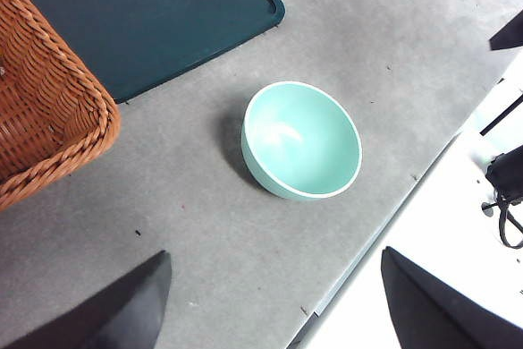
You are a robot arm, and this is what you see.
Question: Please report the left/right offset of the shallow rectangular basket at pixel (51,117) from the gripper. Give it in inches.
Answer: Left 7.1 in.

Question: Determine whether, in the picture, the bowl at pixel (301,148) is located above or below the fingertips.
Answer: Above.

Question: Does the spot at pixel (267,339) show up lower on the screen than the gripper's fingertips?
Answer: Yes.

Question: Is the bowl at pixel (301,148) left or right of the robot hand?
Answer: Right.

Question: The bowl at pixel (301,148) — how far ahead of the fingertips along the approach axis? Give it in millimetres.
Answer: 305 mm.

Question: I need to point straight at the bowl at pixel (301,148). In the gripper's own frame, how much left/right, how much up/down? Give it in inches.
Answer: Right 1.0 in, down 2.6 in.

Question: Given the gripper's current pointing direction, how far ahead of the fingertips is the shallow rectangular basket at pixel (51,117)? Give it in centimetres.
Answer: 21.2 cm.

